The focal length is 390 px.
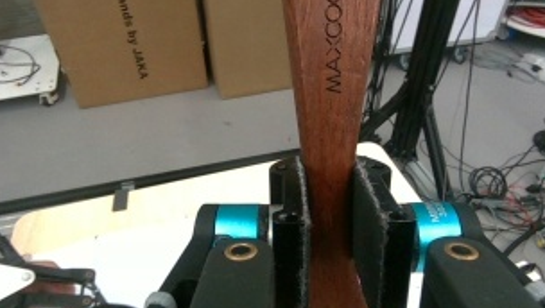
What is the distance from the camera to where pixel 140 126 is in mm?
1772

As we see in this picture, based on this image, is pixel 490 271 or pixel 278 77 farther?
pixel 278 77

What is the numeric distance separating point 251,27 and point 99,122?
2.657 ft

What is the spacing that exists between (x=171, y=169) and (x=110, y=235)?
3.436 feet

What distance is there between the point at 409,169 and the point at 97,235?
4.165ft

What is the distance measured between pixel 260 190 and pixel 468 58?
2043mm

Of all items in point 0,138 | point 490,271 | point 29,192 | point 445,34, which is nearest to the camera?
point 490,271

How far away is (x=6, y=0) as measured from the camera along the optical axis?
2.470m

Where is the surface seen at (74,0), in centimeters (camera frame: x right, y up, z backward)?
(-77.8, 60.2, -158.8)

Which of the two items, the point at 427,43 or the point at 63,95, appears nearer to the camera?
the point at 427,43

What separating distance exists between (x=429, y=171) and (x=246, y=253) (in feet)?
5.142

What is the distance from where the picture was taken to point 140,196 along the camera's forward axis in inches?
24.08

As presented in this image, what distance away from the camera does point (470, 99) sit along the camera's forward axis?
1.908 m

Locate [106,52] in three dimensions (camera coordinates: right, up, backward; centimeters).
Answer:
(-72.0, 43.9, -174.5)

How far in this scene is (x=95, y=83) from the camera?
5.948 feet

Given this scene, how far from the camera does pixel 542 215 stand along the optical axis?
130.6 cm

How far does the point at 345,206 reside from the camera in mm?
98

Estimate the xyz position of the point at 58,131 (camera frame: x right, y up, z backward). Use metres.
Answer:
(-0.946, 0.097, -1.761)

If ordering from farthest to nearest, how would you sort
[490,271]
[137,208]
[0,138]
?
[0,138] > [137,208] > [490,271]

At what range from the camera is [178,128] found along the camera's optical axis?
1.758 metres

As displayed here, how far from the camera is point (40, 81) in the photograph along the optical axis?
76.02 inches

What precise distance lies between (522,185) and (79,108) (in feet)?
6.400

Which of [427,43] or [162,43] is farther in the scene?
[162,43]
